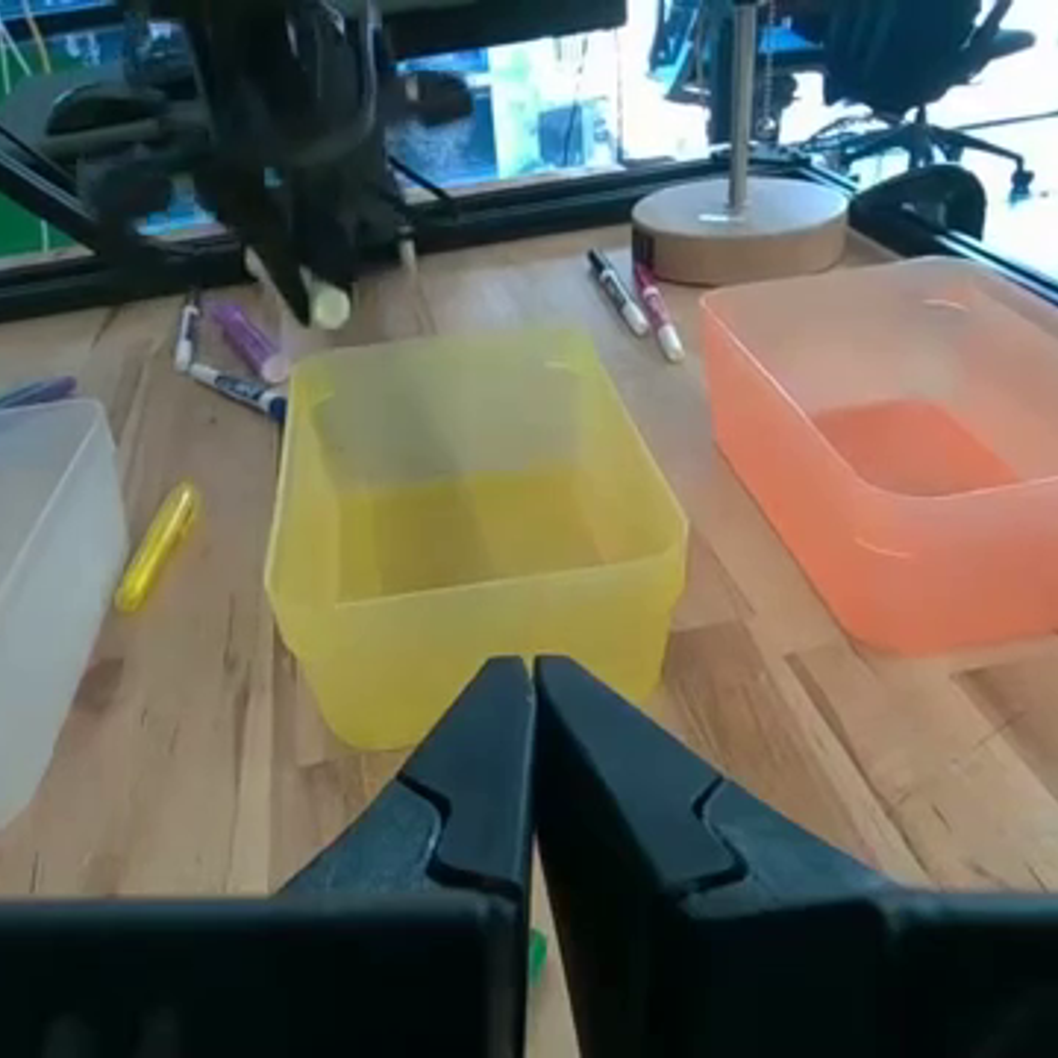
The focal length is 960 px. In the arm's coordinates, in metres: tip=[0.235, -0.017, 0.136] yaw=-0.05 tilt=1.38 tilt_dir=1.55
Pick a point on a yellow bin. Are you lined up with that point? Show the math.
Yellow bin: pixel (474, 530)
Spot straight below the gripper: below the image
Gap right in the image: about -0.018 m
Gap up in the image: about 0.266 m
Image right, in the arm's axes = (cos(yaw), sin(yaw)) = (cos(-0.05), sin(-0.05)) = (0.999, -0.050)
Image up, in the arm's axes = (-sin(yaw), cos(yaw)) = (0.050, 0.999)
Move = gap right * image right + gap up * image up = -0.018 * (0.999, -0.050) + 0.266 * (0.050, 0.999) = (-0.005, 0.267) m
Goal = tip + move = (0.235, -0.017) + (-0.005, 0.267) = (0.230, 0.250) m
Distance to move = sqrt((-0.005)^2 + 0.267^2) = 0.267 m
Lined up (within 0.02 m)? 0.267 >= 0.02, so no
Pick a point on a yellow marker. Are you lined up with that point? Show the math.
Yellow marker: pixel (160, 551)
Spot straight below the gripper: below the image
Gap right in the image: about -0.153 m
Gap up in the image: about 0.263 m
Image right, in the arm's axes = (cos(yaw), sin(yaw)) = (cos(-0.05), sin(-0.05)) = (0.999, -0.050)
Image up, in the arm's axes = (-sin(yaw), cos(yaw)) = (0.050, 0.999)
Move = gap right * image right + gap up * image up = -0.153 * (0.999, -0.050) + 0.263 * (0.050, 0.999) = (-0.140, 0.270) m
Goal = tip + move = (0.235, -0.017) + (-0.140, 0.270) = (0.095, 0.253) m
Distance to move = sqrt((-0.140)^2 + 0.270^2) = 0.304 m
Lined up (within 0.02 m)? 0.304 >= 0.02, so no
